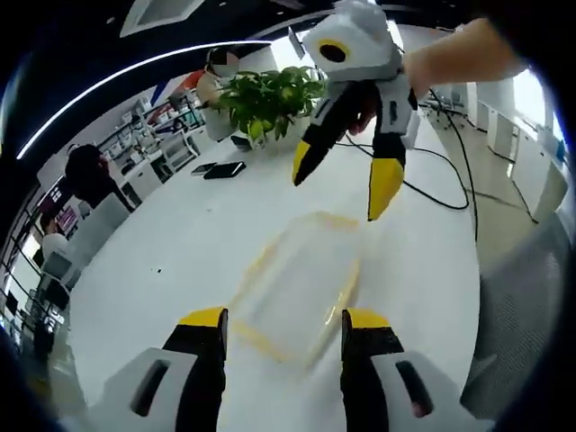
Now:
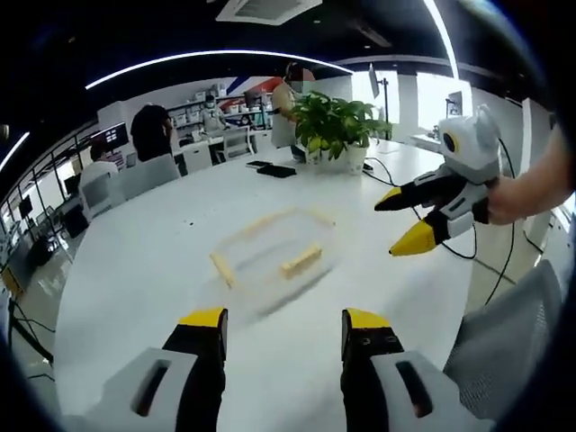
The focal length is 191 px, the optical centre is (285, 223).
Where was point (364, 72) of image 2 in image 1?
[283, 38]
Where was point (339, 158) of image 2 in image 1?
[287, 135]
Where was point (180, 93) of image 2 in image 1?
[107, 121]
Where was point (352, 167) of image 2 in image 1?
hidden
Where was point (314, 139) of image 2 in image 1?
[254, 122]
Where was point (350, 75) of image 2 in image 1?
[269, 45]
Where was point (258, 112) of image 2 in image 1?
[188, 111]
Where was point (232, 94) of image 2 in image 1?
[157, 104]
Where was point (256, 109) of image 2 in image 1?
[185, 109]
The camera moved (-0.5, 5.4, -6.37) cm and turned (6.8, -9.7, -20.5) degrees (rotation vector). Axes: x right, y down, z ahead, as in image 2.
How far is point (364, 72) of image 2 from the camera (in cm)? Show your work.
Match in image 1: (283, 38)
Lens distortion: too large to triangulate
Estimated depth ≈ 429.8 cm
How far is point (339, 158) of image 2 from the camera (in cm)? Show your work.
Match in image 1: (287, 135)
Lens distortion: too large to triangulate
Estimated depth ≈ 66.3 cm
